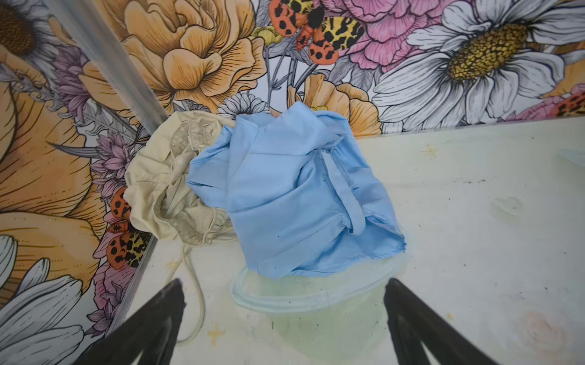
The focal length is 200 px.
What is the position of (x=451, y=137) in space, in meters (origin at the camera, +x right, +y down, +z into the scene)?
(0.334, -0.074, 0.415)

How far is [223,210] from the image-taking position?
0.320 m

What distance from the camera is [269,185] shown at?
0.271 metres

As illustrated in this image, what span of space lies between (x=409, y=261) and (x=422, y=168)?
0.581 feet

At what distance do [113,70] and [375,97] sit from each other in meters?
0.496

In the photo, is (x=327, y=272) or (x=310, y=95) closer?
(x=327, y=272)

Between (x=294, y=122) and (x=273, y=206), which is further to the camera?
(x=294, y=122)

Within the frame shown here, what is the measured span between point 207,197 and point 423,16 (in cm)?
42.8

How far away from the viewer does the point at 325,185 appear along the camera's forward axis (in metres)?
0.292

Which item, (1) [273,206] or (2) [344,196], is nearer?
(1) [273,206]

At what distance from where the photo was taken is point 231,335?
273 mm

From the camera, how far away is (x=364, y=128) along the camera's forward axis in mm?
470

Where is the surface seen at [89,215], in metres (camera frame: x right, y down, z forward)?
(-0.315, 0.058, 0.328)

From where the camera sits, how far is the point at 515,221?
0.299 meters

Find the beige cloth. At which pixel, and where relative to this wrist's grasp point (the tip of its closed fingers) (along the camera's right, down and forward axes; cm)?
[164, 189], offset (-21.7, -2.9, 27.2)

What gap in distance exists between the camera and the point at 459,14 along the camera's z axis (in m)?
0.311

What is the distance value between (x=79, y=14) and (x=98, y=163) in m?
0.217

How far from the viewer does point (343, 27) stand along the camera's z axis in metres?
0.335

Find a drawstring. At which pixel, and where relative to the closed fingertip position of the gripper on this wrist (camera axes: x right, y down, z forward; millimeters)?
[202, 310], offset (-121, 130, 203)

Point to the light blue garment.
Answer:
(294, 196)
